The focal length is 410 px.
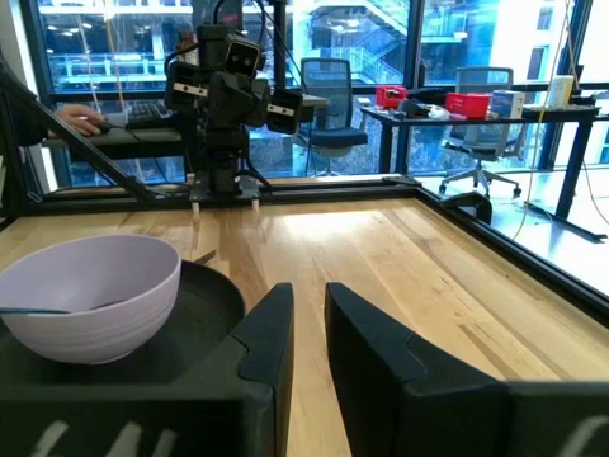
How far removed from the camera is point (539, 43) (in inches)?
150.48

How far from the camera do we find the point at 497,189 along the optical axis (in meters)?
3.844

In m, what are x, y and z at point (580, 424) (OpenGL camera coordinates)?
(0.024, -0.017, -0.037)

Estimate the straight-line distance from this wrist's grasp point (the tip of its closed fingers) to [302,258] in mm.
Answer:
446

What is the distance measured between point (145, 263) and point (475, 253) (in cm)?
43.4

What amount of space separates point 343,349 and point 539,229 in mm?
3502

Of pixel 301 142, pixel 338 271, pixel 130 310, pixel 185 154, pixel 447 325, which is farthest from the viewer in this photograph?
pixel 301 142

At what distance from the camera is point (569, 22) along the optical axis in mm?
3677

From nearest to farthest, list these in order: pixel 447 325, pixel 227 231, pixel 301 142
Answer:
pixel 447 325, pixel 227 231, pixel 301 142

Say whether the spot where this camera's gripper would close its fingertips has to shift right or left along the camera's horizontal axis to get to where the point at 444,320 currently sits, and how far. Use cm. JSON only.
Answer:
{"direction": "right", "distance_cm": 13.9}

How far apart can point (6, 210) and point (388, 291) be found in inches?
25.51

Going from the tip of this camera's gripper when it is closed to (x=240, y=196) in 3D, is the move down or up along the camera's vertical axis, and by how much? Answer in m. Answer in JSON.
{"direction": "up", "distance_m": 0.077}

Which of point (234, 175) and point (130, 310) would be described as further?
point (234, 175)

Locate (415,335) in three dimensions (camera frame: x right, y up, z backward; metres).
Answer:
(0.020, -0.019, -0.076)

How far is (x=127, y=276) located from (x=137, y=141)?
0.795 meters

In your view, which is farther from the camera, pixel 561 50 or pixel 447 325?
pixel 561 50

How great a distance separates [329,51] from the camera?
11.833 feet

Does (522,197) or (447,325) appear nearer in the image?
(447,325)

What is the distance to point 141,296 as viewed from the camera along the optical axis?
11.65 inches

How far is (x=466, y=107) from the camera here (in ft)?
8.422

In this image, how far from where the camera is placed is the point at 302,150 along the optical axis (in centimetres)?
351.3

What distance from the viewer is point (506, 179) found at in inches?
149.54

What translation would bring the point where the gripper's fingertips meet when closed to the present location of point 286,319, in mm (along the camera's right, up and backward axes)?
(-6, 1, 28)

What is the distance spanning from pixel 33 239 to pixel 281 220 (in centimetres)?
38.6

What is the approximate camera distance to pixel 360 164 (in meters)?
3.659

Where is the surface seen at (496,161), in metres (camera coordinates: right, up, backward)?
(1.669, 0.581, -3.707)

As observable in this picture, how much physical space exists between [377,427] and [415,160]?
4038 mm
